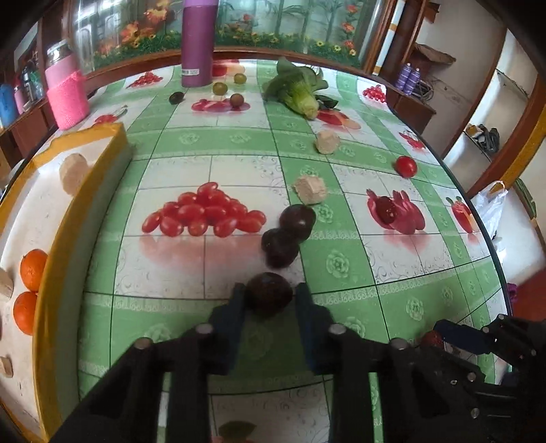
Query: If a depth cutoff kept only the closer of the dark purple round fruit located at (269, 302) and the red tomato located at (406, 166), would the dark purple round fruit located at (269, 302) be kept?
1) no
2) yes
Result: 2)
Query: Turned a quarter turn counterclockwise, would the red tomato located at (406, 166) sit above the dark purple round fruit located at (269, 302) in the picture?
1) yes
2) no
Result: 1)
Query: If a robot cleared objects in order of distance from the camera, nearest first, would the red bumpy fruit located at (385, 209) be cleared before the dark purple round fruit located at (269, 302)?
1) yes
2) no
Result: 2)
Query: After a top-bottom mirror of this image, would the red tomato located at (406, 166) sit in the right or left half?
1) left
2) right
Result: 2)
